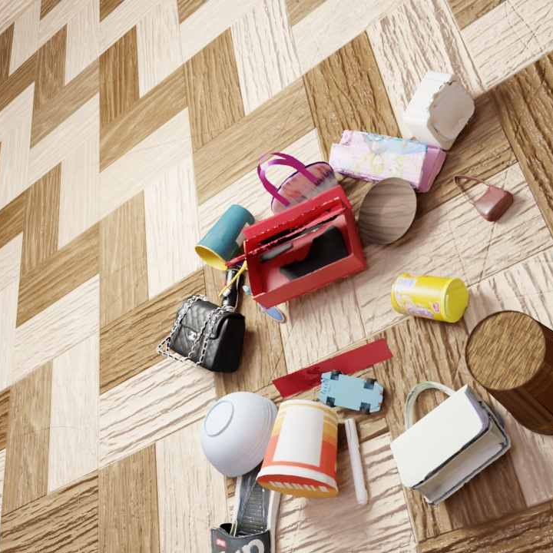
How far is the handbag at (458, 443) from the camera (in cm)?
99.8
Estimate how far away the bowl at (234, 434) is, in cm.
119.9
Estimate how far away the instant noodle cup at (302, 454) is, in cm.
109.5
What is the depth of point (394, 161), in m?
1.229
